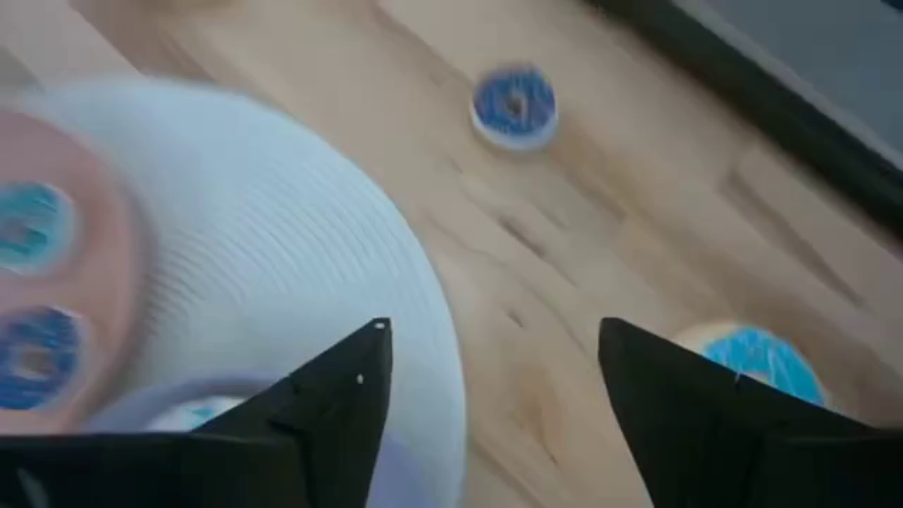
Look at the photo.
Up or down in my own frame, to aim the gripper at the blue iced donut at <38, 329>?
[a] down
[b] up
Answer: a
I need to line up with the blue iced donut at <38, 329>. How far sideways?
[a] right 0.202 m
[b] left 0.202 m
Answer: b
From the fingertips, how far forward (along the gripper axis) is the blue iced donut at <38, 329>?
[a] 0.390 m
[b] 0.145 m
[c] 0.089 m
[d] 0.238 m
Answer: c
